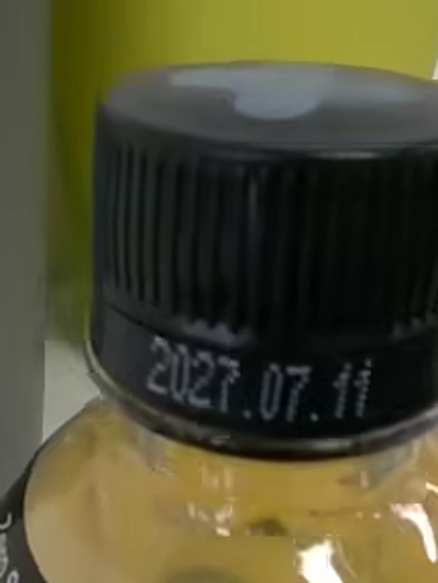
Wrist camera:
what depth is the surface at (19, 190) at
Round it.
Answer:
26cm or so.
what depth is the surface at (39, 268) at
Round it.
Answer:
29cm or so.
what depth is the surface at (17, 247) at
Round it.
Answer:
27cm or so.
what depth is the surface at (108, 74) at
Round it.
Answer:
31cm or so.
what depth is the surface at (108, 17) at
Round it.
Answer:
30cm or so.
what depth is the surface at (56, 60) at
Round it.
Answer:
32cm or so.
